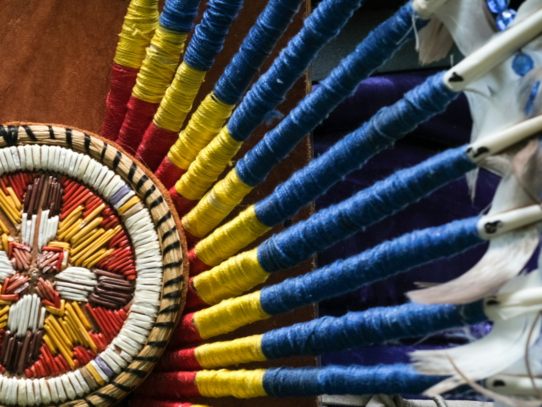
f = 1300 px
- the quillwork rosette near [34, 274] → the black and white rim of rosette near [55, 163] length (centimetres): 3.8
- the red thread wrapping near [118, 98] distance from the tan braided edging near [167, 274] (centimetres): 6.6
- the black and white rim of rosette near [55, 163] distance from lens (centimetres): 43.1
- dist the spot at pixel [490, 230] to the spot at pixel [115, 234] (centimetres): 12.6
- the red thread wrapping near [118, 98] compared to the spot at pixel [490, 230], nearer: spot at pixel [490, 230]
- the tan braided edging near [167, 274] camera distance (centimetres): 42.7
